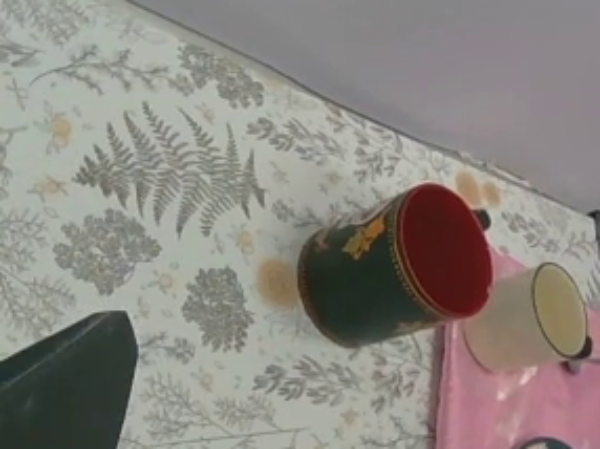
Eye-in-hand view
<question>What is the Euclidean distance between the spot at pixel (7,204) and the spot at pixel (126,217), in inches? Just the number.</question>
<answer>3.1</answer>
<question>How far off is the spot at pixel (269,282) from whoever took this picture, in inches? Just the number.</question>
<answer>24.7</answer>
<question>which is nearer, the spot at pixel (126,217) or the spot at pixel (529,43)</question>
<answer>spot at pixel (126,217)</answer>
<question>What's the range from the camera to the spot at pixel (397,129), in inches? Just the number.</question>
<answer>31.2</answer>
<question>what is distance between the spot at pixel (269,282) and the spot at pixel (397,129)
Use inches. Just the number.</question>
<answer>9.6</answer>
<question>I'd like the distance from the camera to the spot at pixel (7,204). Use inches. Just the number.</question>
<answer>20.2</answer>
